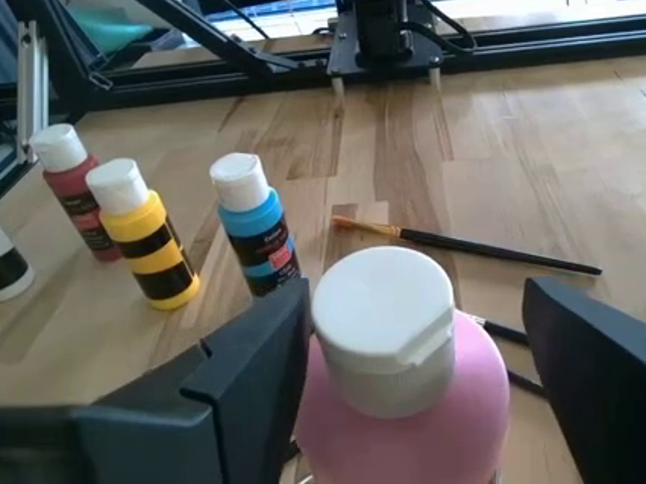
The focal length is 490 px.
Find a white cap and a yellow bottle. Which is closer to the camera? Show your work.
White cap: pixel (385, 293), depth ≈ 9.2 cm
Yellow bottle: pixel (135, 219), depth ≈ 27.4 cm
Comparison: 9.2 < 27.4
Closer to the camera: white cap
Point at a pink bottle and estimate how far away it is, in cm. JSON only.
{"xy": [402, 422], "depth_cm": 9.6}
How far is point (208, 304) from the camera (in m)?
0.318
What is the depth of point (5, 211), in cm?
43.1
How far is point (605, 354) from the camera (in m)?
0.074
